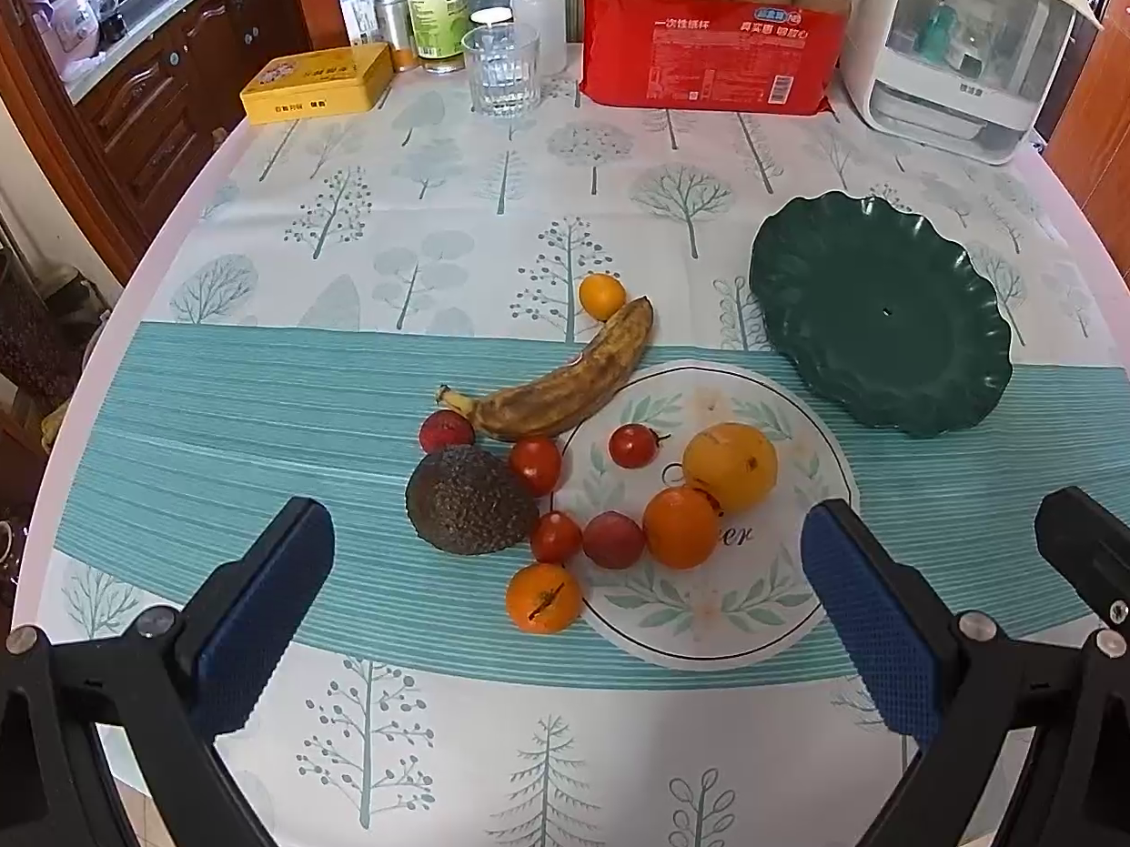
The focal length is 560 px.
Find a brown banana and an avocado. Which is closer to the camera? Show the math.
Brown banana: pixel (551, 404), depth ~ 33.2 cm
Avocado: pixel (470, 502), depth ~ 27.5 cm
Compare the depths: 27.5 < 33.2
Answer: avocado
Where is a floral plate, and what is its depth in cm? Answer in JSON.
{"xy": [728, 613], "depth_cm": 28.5}
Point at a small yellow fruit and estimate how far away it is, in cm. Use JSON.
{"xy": [728, 461], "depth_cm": 28.9}
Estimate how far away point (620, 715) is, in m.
0.254
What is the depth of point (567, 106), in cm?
58.0
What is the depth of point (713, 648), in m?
0.274
